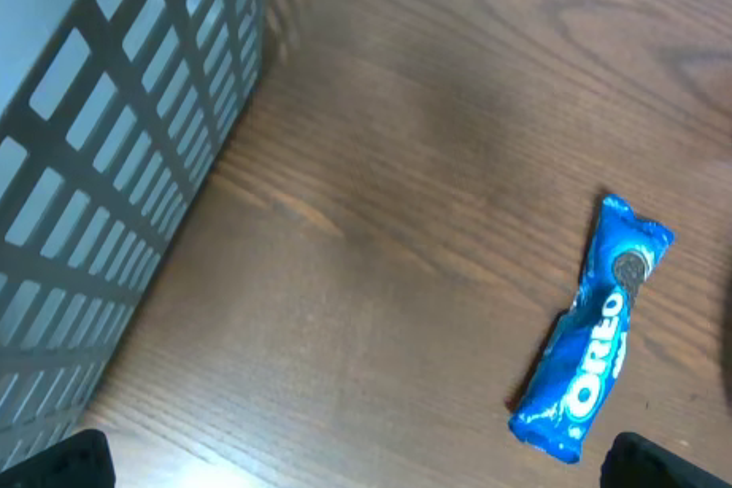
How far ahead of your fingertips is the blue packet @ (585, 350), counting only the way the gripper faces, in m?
0.218 meters
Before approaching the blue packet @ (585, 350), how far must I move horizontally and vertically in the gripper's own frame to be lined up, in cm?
right by 15.5 centimeters, down by 12.3 centimeters
